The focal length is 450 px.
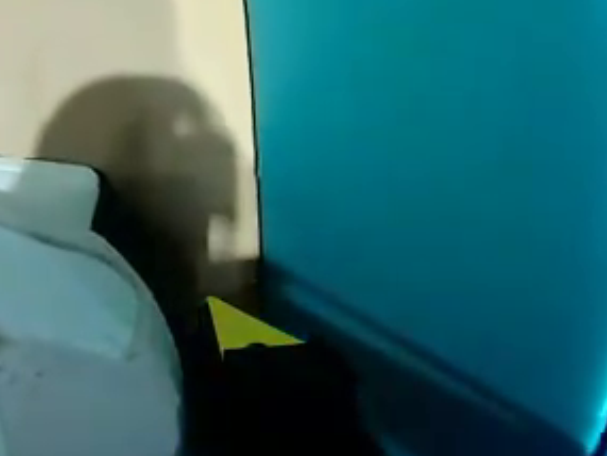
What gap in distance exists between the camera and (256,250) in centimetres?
17.0

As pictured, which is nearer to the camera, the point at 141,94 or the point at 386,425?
the point at 386,425

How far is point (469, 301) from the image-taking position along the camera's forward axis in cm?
8.0

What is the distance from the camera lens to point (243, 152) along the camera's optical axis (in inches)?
6.35

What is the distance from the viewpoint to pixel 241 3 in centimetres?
15.2

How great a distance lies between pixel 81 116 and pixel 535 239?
13.6 centimetres

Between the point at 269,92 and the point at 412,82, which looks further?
the point at 269,92

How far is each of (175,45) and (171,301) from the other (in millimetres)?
93

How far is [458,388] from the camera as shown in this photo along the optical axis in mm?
83

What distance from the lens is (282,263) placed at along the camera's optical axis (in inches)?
6.14

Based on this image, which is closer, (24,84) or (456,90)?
(456,90)

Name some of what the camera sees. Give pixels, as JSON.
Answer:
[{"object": "white shoe", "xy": [54, 354]}]

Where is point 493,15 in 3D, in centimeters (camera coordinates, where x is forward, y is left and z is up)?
(6.4, -3.3, 3.1)

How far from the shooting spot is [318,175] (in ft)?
0.42

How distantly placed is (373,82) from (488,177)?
3.8cm

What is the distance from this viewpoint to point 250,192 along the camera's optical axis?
165 mm

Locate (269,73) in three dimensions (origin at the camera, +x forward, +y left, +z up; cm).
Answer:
(14.4, 1.0, 5.1)

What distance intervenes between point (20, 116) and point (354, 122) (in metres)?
0.11
